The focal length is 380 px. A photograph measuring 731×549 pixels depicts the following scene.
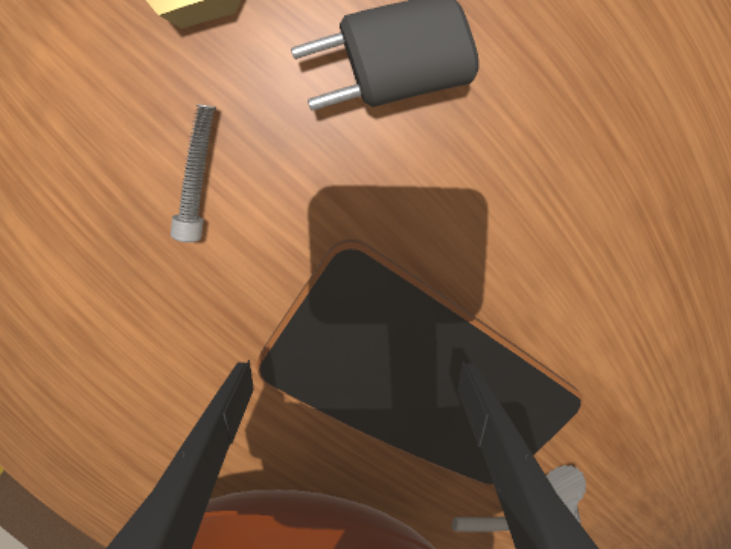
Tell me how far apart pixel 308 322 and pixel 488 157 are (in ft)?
0.310

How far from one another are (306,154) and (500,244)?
8.4 centimetres

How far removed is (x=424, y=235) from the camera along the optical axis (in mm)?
145

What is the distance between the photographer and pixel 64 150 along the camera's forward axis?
0.407 feet

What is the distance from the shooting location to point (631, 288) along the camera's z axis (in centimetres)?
15.7

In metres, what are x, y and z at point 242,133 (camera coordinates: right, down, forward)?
(-0.045, -0.052, 0.129)

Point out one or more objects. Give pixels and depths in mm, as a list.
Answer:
- bolt (188, 215): 129 mm
- phone (405, 362): 155 mm
- plug (401, 52): 100 mm

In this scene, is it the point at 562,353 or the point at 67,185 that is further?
the point at 562,353

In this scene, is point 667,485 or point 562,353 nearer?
point 562,353

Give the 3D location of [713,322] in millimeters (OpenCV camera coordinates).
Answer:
(223, 30, 170)

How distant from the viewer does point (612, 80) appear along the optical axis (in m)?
0.124

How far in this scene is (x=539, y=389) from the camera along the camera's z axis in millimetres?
164

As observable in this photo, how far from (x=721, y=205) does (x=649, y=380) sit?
4.39 inches

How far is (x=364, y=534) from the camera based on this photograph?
20.6 centimetres

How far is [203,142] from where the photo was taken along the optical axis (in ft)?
0.400

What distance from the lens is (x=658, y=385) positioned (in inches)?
7.16

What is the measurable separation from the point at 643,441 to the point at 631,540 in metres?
0.197

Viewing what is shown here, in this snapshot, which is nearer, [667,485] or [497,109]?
[497,109]
